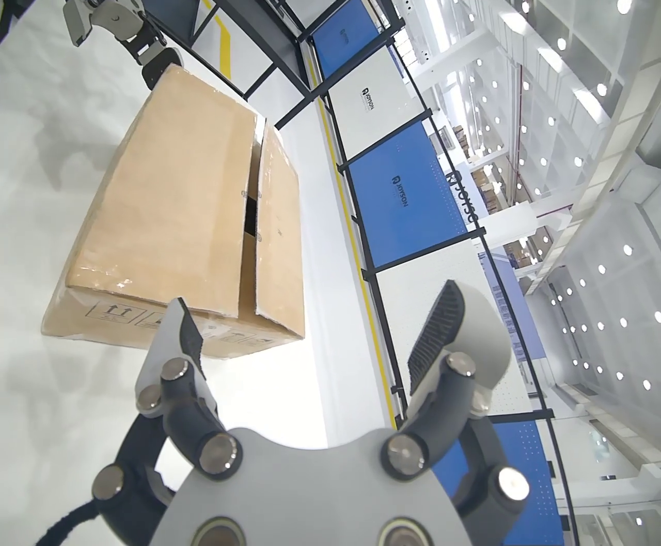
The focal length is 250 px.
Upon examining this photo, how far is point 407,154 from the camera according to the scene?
260.0 centimetres

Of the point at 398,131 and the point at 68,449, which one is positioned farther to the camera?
the point at 398,131

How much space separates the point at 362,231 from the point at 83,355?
2696 millimetres

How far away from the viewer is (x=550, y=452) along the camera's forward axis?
158.3 centimetres

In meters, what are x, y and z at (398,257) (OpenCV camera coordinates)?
(0.775, -0.152, 2.539)

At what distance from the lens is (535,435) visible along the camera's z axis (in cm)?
165.1

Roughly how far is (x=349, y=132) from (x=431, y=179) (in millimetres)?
1279

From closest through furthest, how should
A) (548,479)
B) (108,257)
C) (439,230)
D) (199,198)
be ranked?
(108,257) < (199,198) < (548,479) < (439,230)

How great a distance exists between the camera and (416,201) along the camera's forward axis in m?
2.490

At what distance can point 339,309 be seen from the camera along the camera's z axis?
2.065m

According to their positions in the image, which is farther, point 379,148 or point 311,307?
point 379,148

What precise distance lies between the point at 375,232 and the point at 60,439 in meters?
2.690

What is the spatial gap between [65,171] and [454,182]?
2655 millimetres

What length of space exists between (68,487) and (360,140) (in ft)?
10.965

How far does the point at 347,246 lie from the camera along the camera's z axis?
2588 millimetres

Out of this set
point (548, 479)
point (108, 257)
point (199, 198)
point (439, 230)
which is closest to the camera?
point (108, 257)

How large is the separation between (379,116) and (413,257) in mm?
1742

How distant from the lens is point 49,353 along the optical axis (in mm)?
252

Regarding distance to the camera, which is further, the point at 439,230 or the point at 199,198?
the point at 439,230

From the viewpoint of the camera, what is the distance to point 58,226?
11.39 inches

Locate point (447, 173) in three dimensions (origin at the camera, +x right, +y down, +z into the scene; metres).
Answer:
(1.220, -0.965, 2.361)

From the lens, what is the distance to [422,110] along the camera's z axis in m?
2.535

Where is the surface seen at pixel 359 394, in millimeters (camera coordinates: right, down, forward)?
(293, 935, 1945)
